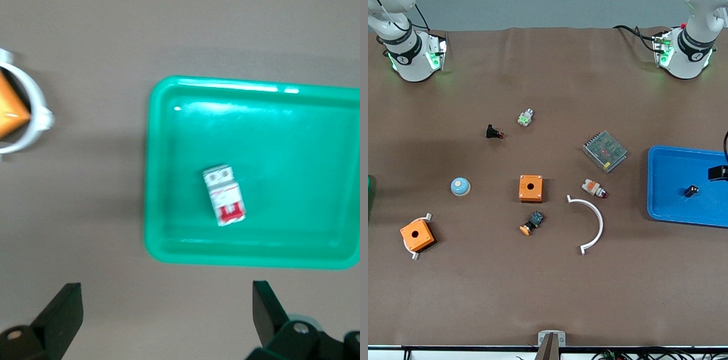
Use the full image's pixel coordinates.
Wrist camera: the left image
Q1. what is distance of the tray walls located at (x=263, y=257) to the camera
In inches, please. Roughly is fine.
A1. around 17 inches

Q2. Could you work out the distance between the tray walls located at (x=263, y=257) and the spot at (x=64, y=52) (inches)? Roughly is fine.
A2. around 16 inches

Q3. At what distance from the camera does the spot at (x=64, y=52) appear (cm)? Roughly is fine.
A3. around 39 centimeters

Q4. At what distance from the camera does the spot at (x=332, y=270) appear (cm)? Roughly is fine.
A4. around 46 centimeters

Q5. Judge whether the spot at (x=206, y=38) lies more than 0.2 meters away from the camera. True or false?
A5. true

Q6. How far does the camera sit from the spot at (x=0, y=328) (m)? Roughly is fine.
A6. around 0.48 meters

